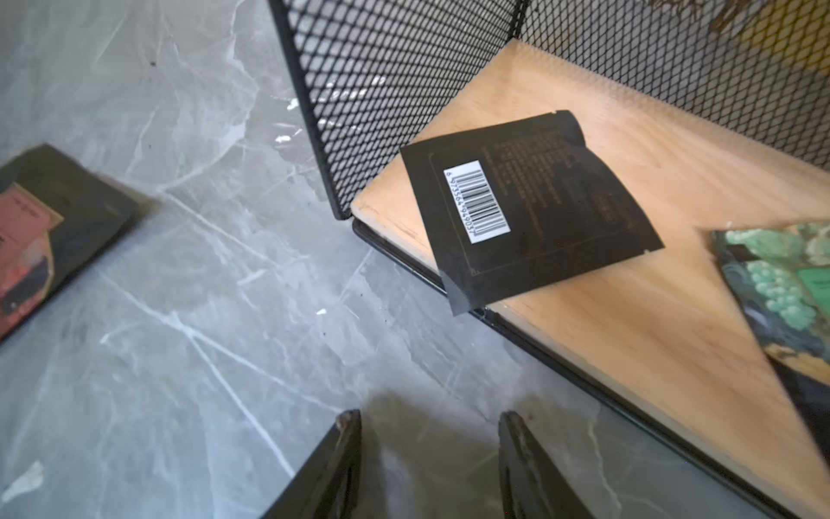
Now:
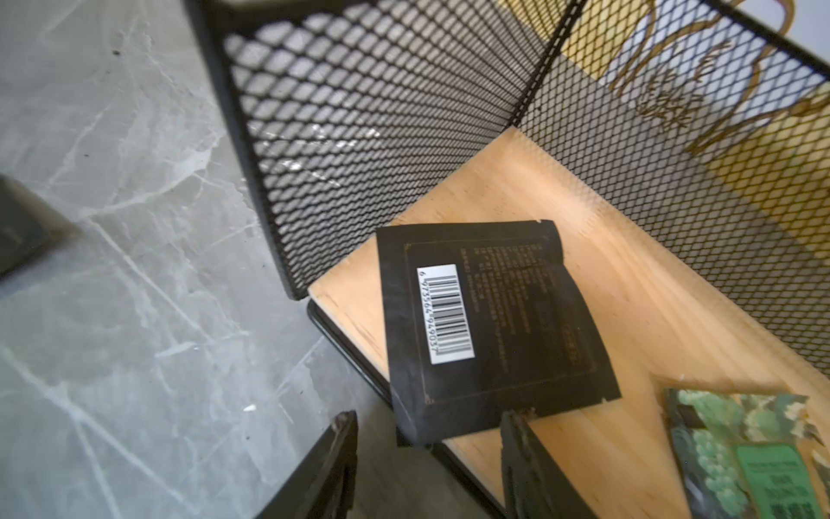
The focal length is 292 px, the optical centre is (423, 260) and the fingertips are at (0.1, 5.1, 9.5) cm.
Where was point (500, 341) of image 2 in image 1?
[533, 215]
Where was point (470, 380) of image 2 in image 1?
[510, 251]
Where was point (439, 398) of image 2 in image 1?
[484, 269]
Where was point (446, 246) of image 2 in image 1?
[466, 148]
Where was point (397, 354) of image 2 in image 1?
[438, 242]
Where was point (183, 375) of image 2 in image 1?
[262, 294]
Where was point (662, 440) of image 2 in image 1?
[714, 279]
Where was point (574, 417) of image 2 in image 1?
[617, 269]
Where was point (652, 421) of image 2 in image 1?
[701, 265]
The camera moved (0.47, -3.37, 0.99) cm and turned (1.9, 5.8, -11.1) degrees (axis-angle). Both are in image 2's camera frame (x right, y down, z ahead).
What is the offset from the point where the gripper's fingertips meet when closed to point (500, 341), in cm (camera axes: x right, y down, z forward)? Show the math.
Same point in image 1: (533, 215)
Lens distortion: small, but non-square pixels can throw off triangulation
Depth ≈ 11.4 cm
Right of the camera ≈ 3.0 cm
Down from the camera ≈ 2.9 cm
From the fingertips = (right, down, depth) − fingertips = (3.0, 2.9, 11.4) − (0.1, 5.1, 9.5) = (2.9, -2.2, 1.9) cm
Between the fingers? no
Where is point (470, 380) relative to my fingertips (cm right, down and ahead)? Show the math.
Same point in image 1: (510, 251)
Lens distortion: small, but non-square pixels can throw off triangulation
Depth ≈ 10.5 cm
Right of the camera ≈ 1.7 cm
Down from the camera ≈ 4.0 cm
From the fingertips = (right, down, depth) − fingertips = (1.7, 4.0, 10.5) − (0.1, 5.1, 9.5) = (1.6, -1.1, 1.0) cm
Between the fingers? maybe
